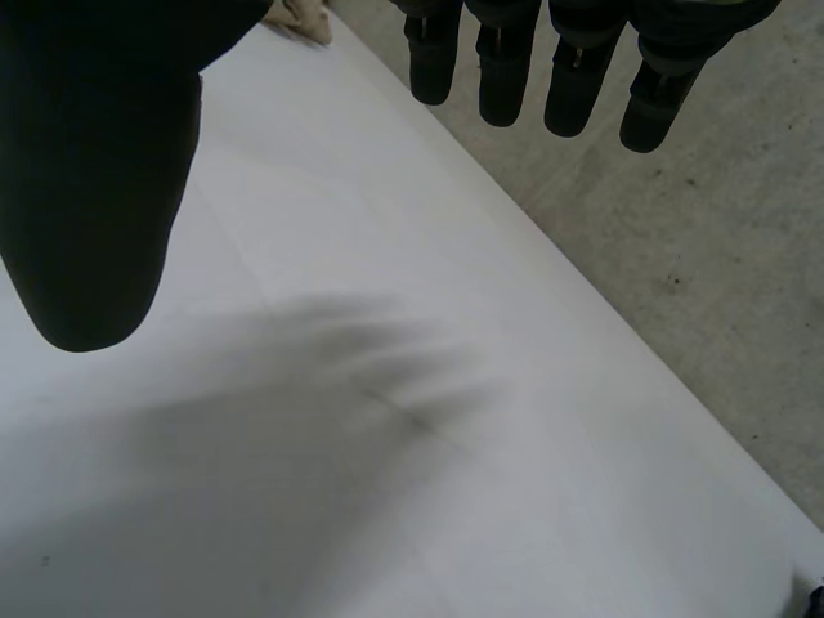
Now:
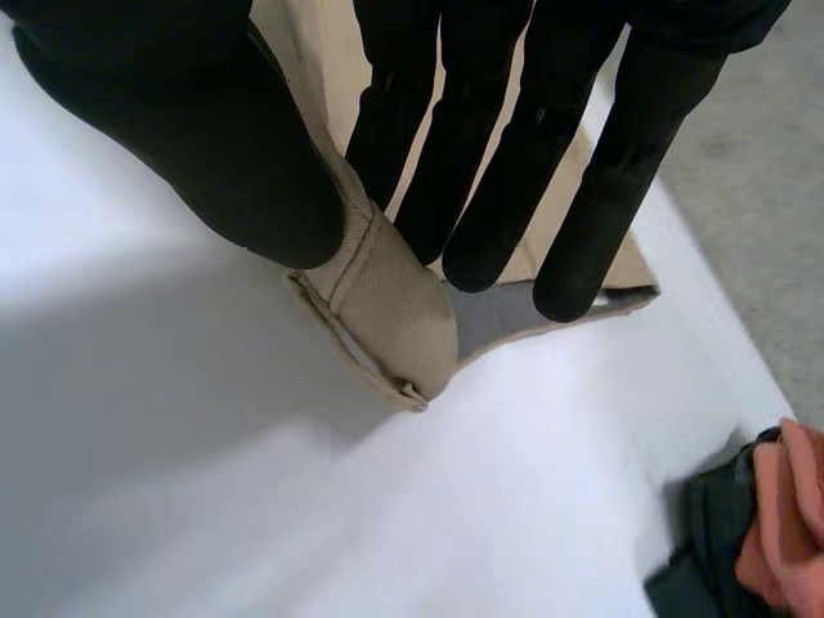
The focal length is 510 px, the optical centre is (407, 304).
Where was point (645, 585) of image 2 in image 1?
out of view
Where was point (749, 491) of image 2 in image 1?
out of view
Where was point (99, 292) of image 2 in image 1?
[33, 417]
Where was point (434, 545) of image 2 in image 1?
out of view
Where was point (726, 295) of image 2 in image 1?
[723, 426]
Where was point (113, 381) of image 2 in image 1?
[33, 531]
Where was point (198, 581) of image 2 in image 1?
out of view
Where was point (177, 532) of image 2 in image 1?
out of view
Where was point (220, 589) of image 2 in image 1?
out of view
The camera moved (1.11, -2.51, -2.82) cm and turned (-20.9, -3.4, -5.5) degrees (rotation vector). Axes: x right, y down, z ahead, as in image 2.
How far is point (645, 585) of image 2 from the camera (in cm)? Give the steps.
In image 1: out of view, so can't triangulate
Depth ≈ 27.6 cm
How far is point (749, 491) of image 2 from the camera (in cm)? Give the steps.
In image 1: out of view, so can't triangulate
Depth ≈ 29.7 cm
